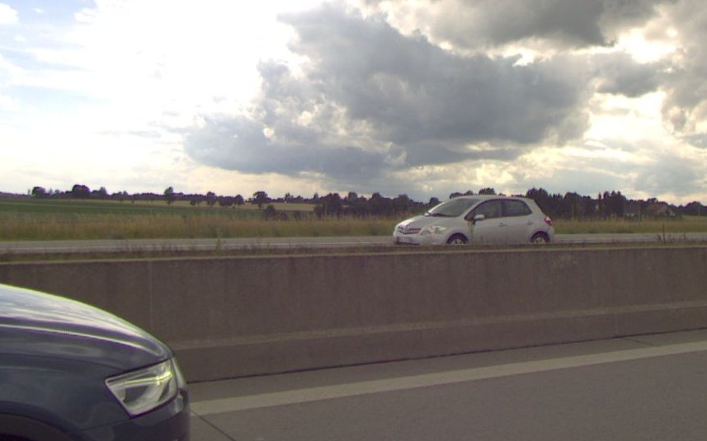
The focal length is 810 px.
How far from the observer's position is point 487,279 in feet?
26.0

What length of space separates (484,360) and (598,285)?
224 cm

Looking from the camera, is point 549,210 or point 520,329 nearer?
point 520,329

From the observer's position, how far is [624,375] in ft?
21.6

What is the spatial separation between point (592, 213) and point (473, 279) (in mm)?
14373

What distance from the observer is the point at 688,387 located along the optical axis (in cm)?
630

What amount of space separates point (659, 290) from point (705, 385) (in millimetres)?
2919

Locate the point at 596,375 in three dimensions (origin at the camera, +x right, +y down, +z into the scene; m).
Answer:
(2.03, 1.20, 6.66)

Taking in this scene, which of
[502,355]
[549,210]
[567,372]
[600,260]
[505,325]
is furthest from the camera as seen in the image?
[549,210]

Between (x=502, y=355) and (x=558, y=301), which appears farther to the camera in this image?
(x=558, y=301)

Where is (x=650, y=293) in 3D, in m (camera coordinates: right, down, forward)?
(3.39, 0.77, 9.12)

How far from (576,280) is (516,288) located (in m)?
0.84

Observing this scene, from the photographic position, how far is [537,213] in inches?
795

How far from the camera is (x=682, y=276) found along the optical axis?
940 centimetres

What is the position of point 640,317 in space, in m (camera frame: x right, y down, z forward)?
(3.21, 1.01, 8.94)

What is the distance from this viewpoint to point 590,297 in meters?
8.61

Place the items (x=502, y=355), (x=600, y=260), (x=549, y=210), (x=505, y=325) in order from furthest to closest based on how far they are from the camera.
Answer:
(x=549, y=210), (x=600, y=260), (x=505, y=325), (x=502, y=355)

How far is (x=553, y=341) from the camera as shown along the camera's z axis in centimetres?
794

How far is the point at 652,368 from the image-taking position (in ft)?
22.7

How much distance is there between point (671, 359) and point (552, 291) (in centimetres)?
138

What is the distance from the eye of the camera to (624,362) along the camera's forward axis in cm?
707

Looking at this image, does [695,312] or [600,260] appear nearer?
[600,260]

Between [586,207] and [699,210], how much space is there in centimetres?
2948
